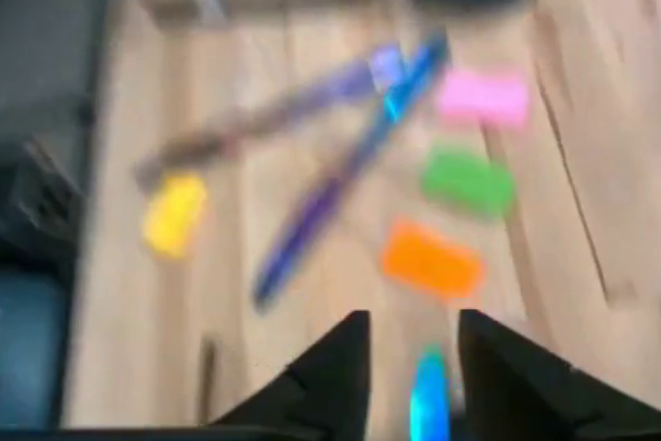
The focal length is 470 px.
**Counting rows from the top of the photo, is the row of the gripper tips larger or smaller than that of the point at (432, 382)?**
smaller

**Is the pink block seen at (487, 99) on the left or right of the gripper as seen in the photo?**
right

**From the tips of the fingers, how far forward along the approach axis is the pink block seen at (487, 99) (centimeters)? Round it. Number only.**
23

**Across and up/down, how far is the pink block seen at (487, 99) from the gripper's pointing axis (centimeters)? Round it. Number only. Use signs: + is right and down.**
6, -4

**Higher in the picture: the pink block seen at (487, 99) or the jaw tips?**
the pink block seen at (487, 99)

